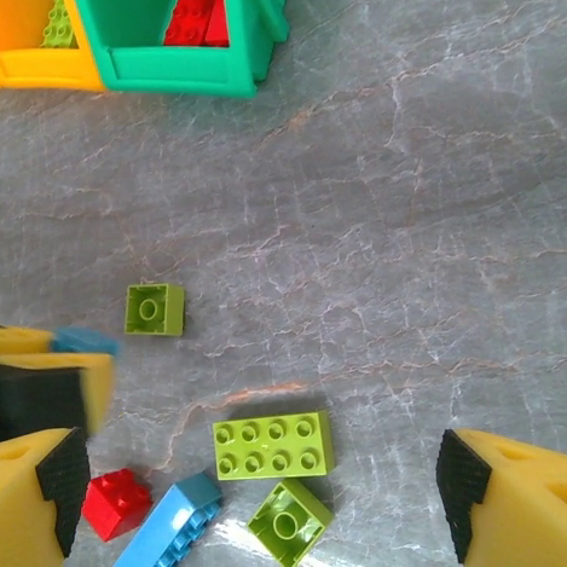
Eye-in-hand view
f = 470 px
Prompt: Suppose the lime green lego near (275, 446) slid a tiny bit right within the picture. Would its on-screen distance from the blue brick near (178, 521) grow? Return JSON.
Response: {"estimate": "yes"}

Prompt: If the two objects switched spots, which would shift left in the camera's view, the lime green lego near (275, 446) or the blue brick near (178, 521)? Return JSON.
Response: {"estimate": "the lime green lego"}

